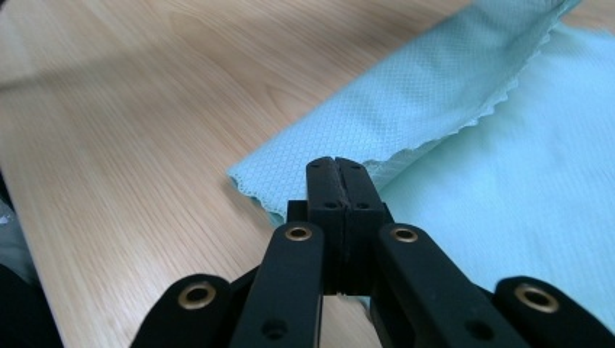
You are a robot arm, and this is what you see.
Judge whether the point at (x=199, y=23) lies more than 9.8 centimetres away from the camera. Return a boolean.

true

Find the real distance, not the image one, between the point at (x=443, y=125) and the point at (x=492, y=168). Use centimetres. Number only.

3.1

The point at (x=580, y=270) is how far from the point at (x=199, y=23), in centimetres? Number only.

27.0

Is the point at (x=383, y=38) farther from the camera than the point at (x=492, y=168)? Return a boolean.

true

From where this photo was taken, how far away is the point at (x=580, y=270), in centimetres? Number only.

12.2

